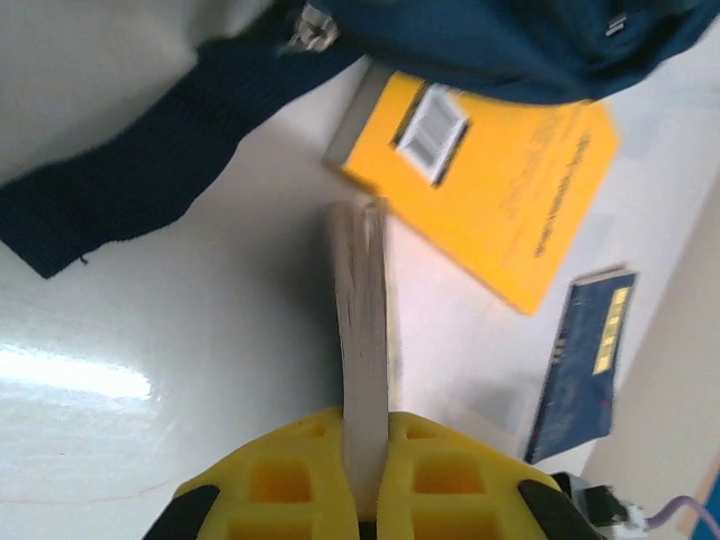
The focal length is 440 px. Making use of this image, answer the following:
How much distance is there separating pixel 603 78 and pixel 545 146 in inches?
2.64

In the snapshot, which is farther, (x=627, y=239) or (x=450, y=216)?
(x=627, y=239)

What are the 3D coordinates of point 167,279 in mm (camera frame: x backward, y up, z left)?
(-143, -3, 63)

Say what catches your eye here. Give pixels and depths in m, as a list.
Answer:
- strap [146,191]: 0.121 m

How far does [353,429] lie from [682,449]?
2.336 feet

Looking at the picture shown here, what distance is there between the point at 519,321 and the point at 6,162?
12.08 inches

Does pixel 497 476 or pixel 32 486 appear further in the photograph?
pixel 32 486

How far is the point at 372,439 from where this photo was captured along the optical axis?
75 mm

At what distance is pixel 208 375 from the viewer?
164mm

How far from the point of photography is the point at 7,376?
0.12 metres

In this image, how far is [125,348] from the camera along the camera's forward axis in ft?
0.46

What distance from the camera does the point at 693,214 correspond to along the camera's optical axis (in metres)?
0.60

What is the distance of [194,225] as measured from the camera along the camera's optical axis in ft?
0.47

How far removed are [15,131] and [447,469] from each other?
12.4cm

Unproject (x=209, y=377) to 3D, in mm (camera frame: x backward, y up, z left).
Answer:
(-165, -40, 56)

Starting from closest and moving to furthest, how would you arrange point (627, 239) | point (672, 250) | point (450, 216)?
point (450, 216), point (627, 239), point (672, 250)

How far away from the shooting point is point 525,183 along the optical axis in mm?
248

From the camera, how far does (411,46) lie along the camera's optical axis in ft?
0.41
